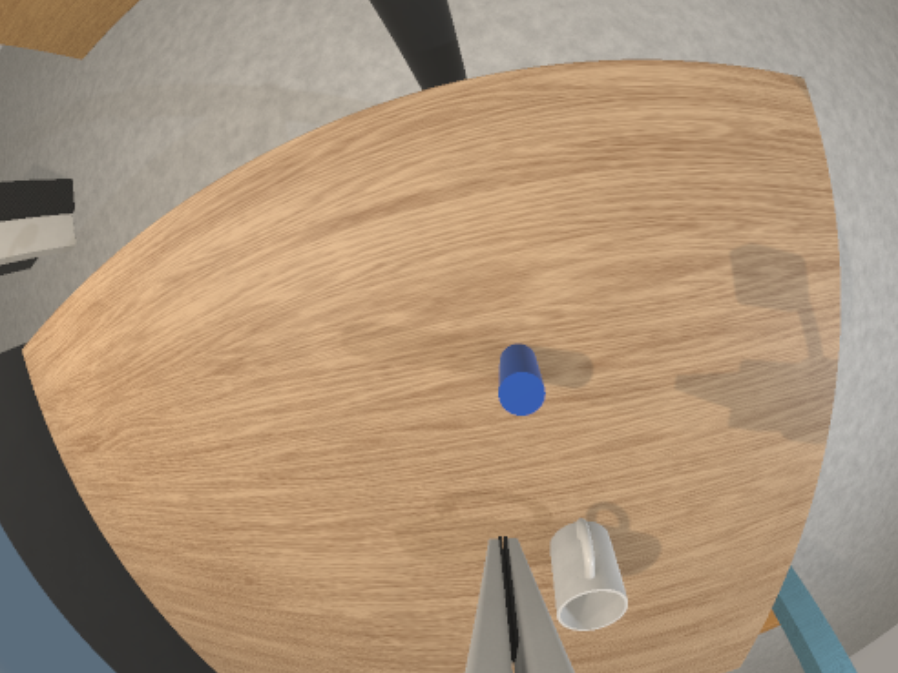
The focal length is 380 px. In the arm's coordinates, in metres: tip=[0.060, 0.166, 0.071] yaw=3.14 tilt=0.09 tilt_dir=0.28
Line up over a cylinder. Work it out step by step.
Cylinder: at (521, 382)
Going straight down, the gripper lands at: (504, 385)
Offset right in the image ~ 0.010 m
Offset up in the image ~ 0.002 m
Image right, in the arm's axes = (cos(yaw), sin(yaw)) = (cos(3.14), sin(3.14)) = (-1.000, 0.002)
Image up, in the arm's axes = (-sin(yaw), cos(yaw)) = (-0.002, -1.000)
Move = offset right * image right + offset up * image up = 0.010 * (-1.000, 0.002) + 0.002 * (-0.002, -1.000) = (-0.010, -0.002) m
New position = tip + move = (0.060, 0.166) + (-0.010, -0.002) = (0.050, 0.164) m
Length of the move = sqrt((-0.010)**2 + (-0.002)**2) = 0.010 m
Lined up already (within 0.02 m)? 0.010 < 0.02, so yes
